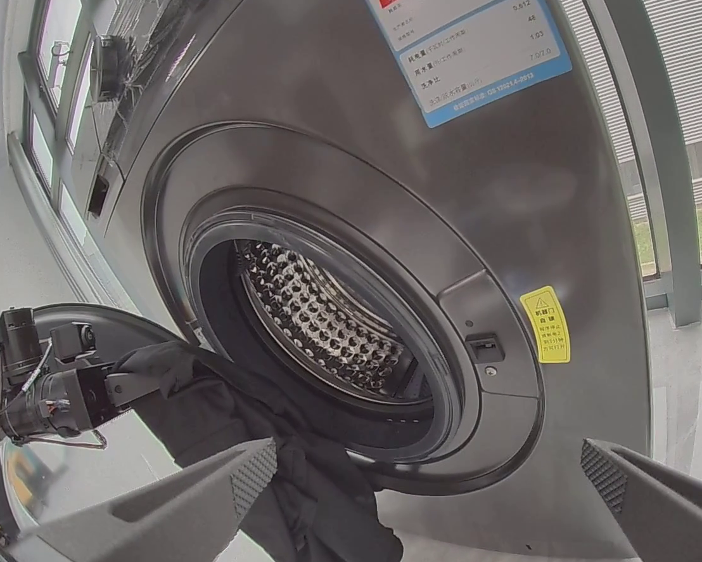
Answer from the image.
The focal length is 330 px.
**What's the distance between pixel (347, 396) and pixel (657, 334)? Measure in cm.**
71.8

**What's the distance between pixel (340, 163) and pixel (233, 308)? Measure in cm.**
31.3

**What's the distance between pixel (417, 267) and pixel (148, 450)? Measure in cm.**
41.6

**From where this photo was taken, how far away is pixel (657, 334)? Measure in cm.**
55.3

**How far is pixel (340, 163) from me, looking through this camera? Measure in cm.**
17.9

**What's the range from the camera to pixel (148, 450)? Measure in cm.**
37.3

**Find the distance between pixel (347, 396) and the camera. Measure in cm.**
47.2

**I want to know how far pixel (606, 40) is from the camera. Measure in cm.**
39.1

